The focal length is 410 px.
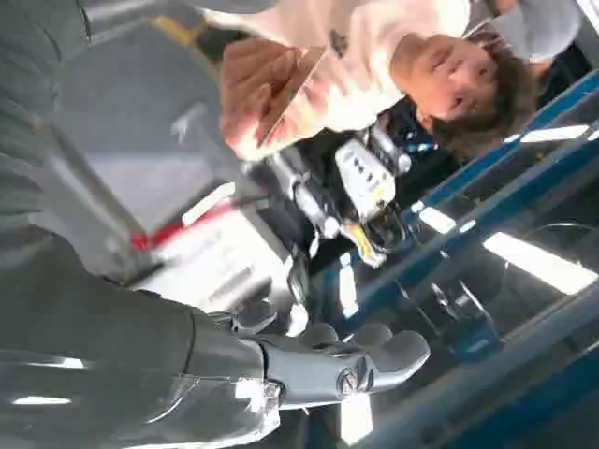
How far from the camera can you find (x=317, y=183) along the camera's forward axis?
211.8cm

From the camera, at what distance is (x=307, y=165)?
2.11 meters

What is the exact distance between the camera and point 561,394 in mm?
1968

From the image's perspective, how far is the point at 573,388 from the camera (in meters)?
1.95

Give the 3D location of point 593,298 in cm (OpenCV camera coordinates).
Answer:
(158.5, 40.1, 207.7)

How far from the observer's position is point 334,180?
212.3 centimetres

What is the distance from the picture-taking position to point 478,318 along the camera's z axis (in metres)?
2.16

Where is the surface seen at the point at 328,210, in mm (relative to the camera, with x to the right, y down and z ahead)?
(150, -75, 2088)

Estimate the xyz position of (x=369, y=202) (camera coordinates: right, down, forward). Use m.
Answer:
(0.363, -0.114, 2.088)

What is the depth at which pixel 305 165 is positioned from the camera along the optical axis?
2098 mm

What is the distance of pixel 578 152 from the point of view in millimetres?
3648

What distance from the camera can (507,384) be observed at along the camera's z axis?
7.181ft
